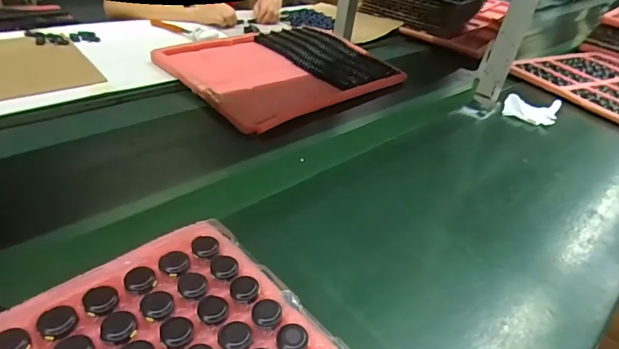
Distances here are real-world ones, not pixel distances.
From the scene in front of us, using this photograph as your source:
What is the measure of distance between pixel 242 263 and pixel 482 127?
0.657 meters

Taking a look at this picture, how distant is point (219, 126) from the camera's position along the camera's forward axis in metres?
0.784

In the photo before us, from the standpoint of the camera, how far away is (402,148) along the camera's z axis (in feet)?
2.470

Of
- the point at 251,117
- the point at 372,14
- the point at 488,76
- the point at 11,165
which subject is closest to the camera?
the point at 11,165

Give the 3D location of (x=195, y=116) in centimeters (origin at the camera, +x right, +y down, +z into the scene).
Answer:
(-22.1, -11.3, 77.8)

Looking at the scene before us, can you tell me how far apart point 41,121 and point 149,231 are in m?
0.306

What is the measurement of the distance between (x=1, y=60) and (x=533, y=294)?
1021 millimetres

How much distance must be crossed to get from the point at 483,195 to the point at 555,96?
563 mm

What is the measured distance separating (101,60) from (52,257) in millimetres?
575

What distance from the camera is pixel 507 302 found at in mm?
471

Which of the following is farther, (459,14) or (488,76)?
(459,14)

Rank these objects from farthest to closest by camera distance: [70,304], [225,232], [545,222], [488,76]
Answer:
[488,76], [545,222], [225,232], [70,304]

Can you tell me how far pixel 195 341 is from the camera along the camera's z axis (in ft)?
1.185

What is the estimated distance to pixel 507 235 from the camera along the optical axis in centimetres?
57.9

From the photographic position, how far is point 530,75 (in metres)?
1.112

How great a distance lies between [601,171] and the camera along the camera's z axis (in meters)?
0.755

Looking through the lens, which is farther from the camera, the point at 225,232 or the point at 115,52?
the point at 115,52

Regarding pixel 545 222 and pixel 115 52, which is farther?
pixel 115 52

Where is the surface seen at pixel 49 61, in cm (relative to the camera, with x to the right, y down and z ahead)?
(-54.8, -23.7, 84.7)

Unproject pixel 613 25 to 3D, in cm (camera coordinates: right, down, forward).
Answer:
(105.4, -51.5, 139.4)

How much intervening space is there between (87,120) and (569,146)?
0.955 meters

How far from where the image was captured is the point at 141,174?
0.640 m

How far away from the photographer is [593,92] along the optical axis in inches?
41.18
